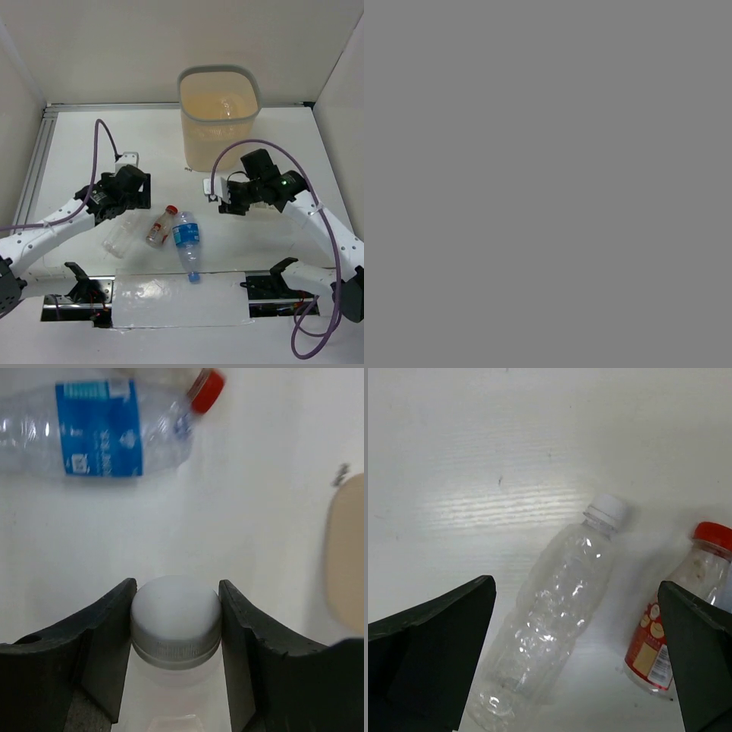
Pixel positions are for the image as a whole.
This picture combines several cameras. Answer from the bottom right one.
Hey, is the red-capped labelled bottle @ (699, 571) within 0.2 metres of your fingertips right now? Yes or no? yes
